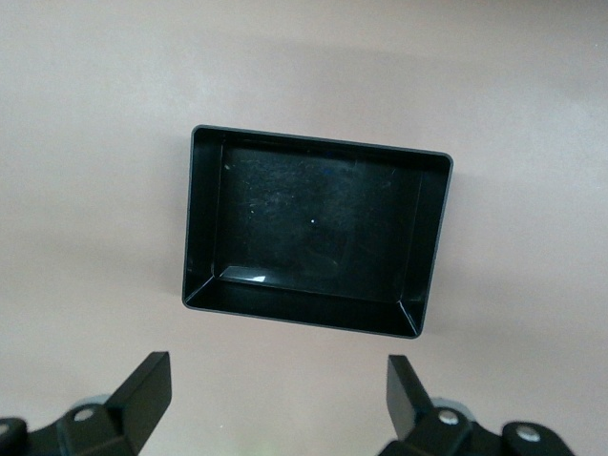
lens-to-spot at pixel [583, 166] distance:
524mm
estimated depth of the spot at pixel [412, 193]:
540mm
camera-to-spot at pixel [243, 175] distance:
555mm
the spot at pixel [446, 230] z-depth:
554mm
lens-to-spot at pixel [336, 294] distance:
571mm
